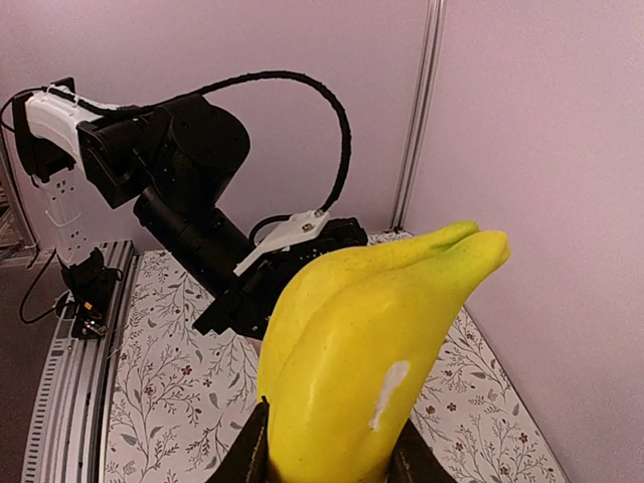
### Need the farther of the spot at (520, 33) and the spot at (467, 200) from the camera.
It would be the spot at (467, 200).

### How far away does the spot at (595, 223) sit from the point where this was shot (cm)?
It's about 38.0 cm away.

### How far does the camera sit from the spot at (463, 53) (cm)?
Around 60.8 cm.

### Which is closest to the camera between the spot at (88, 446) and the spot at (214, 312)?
The spot at (214, 312) is nearer the lens.

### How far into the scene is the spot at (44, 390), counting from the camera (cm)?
Around 42.8 cm.

